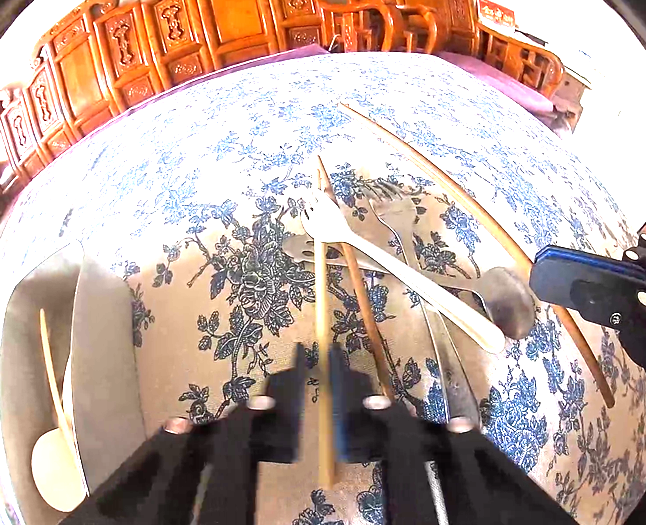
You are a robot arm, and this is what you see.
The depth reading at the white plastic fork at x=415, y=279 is 0.132 m.
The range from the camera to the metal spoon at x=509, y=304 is 0.124 m.
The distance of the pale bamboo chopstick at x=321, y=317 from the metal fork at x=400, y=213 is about 0.090 m.
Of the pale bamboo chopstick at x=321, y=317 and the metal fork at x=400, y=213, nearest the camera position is the pale bamboo chopstick.
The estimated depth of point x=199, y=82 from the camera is 0.714 m.
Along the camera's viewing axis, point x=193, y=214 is 0.186 m out.
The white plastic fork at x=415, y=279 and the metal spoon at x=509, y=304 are 0.060 m apart.
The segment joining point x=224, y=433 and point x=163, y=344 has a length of 0.098 m.
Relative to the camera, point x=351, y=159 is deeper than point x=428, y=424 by 0.143 m.
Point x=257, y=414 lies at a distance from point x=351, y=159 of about 0.194 m.
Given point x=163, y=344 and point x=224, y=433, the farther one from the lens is point x=163, y=344.
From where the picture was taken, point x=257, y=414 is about 0.070 m away.
